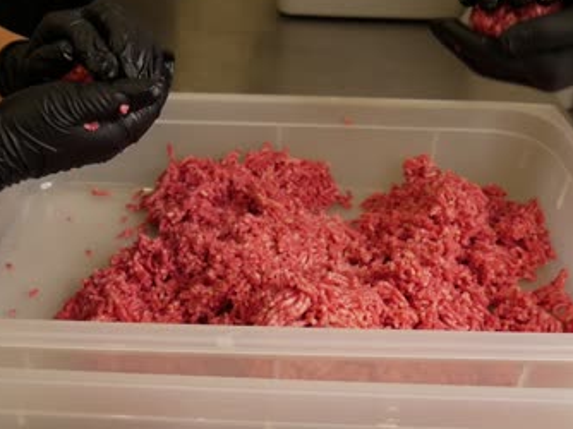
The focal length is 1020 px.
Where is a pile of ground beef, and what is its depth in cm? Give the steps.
Position in the image: (325, 254)
Opposite edges: (98, 270), (551, 254)
Size in pixels = √((551 - 98)² + (270 - 254)²) = 453 px
Real size ≈ 33.0 cm
Distance = focal length · real size / size in pixels = 1020 · 33.0 / 453 = 74.3 cm
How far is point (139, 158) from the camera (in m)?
0.859
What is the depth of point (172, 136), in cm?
85.2
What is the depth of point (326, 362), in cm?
62.0
